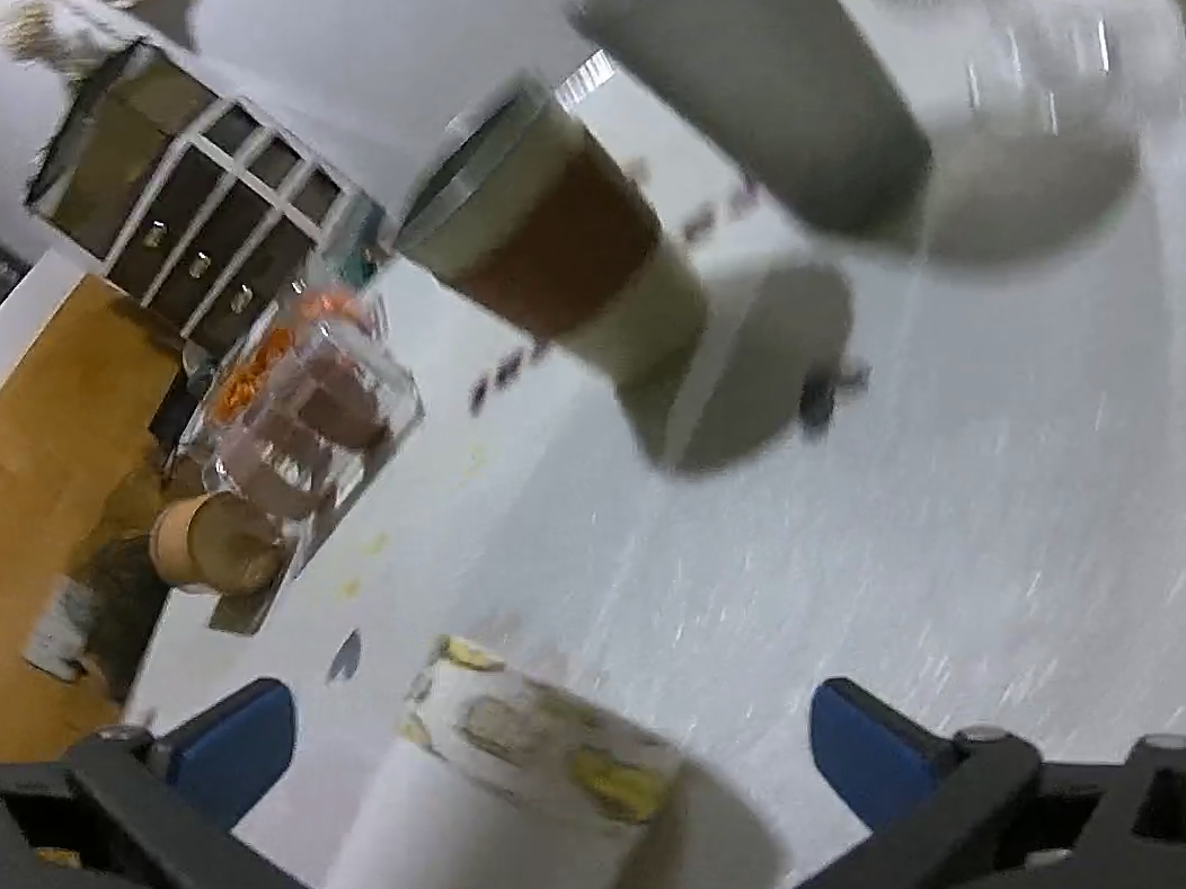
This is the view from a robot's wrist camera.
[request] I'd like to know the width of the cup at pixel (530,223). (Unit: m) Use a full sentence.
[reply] Edge to edge, the cup at pixel (530,223) spans 0.065 meters.
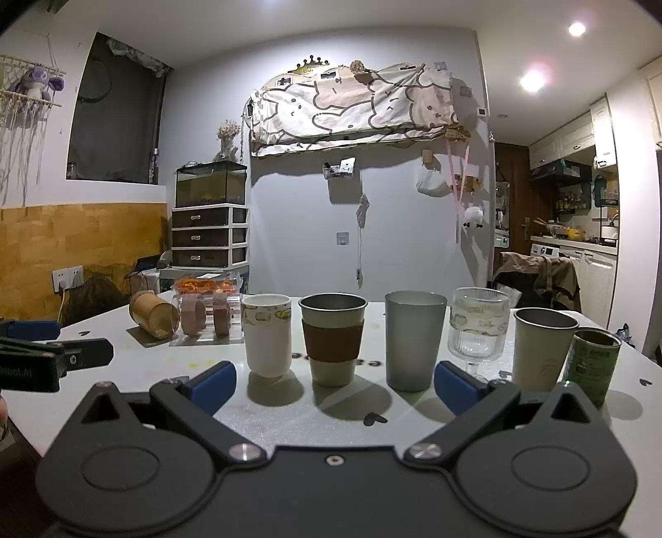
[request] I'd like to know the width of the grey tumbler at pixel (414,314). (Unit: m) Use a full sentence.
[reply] Edge to edge, the grey tumbler at pixel (414,314) spans 0.064 meters.
